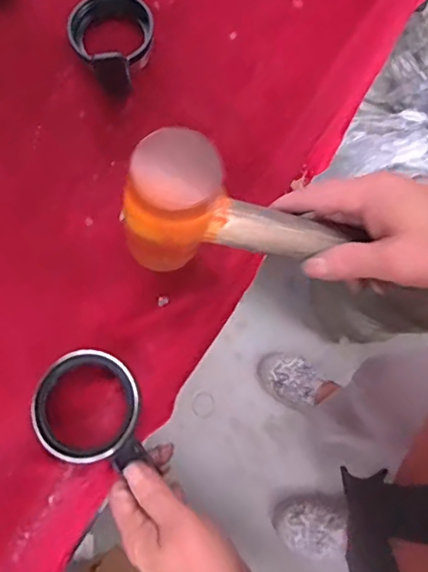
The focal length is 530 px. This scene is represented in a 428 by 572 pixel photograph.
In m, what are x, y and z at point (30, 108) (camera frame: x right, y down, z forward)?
(-0.155, -0.151, 0.429)

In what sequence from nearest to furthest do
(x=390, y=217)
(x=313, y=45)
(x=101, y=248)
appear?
(x=390, y=217), (x=101, y=248), (x=313, y=45)

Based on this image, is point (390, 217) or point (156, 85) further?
point (156, 85)

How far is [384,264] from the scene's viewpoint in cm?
29.6

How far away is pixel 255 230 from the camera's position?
321mm

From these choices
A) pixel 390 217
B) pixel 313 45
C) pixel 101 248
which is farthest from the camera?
pixel 313 45

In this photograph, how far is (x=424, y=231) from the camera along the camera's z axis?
288 mm

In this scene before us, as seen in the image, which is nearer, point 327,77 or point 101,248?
point 101,248

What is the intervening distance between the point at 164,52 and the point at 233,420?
2.669ft

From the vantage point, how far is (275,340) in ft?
3.718

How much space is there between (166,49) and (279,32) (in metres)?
0.100

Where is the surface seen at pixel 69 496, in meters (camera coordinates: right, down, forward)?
(-0.101, 0.143, 0.386)

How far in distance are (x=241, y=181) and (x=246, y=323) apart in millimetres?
713

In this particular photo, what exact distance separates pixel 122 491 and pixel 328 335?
78.5 cm

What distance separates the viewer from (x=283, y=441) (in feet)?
3.615

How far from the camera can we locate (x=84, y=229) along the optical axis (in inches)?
16.17

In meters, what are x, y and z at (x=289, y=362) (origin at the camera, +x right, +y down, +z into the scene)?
(0.150, 0.145, 1.094)

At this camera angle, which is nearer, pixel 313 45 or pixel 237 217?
pixel 237 217

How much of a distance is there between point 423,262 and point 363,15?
0.955 ft

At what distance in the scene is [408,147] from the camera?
773 millimetres

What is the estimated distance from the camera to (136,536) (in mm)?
361

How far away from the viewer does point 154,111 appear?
425mm

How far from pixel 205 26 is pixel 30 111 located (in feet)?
0.559
